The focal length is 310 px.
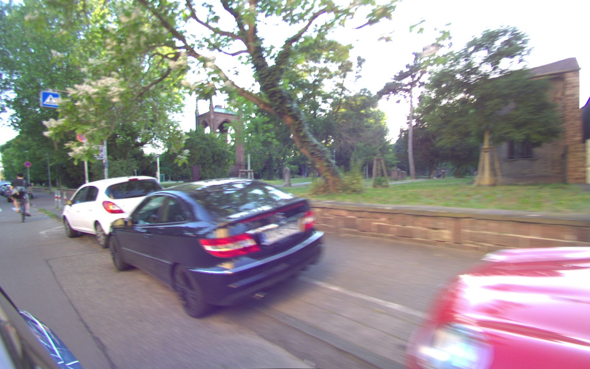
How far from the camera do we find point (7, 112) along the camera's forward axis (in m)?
28.7

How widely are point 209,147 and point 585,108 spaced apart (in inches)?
1156

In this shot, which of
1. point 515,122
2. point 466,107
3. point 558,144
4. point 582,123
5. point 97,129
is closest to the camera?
point 97,129

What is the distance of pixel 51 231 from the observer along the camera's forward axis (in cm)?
963

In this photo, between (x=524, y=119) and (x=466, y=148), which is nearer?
(x=524, y=119)

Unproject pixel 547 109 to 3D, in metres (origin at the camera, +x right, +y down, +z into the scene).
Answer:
(10.59, -2.96, 12.65)

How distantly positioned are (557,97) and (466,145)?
24.6 meters

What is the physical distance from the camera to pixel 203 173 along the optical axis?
1303 inches

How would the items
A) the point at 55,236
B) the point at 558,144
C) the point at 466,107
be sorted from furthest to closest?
1. the point at 558,144
2. the point at 466,107
3. the point at 55,236

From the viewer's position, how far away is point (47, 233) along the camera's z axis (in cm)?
941

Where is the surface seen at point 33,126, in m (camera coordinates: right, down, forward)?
(-22.56, -4.84, 26.94)

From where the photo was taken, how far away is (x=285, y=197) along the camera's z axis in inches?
150

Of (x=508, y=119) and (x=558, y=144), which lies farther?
(x=558, y=144)

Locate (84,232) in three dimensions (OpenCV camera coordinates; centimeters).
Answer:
(-502, 115, 749)

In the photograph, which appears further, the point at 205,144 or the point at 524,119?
the point at 205,144

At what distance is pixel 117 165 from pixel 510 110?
25856mm

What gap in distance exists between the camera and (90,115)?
366 inches

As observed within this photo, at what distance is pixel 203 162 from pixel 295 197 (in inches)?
1198

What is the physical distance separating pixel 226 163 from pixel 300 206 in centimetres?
3246

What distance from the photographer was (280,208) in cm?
328

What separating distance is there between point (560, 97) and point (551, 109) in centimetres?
620

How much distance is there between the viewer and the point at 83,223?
24.0 ft

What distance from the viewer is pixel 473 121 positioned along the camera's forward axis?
12796mm
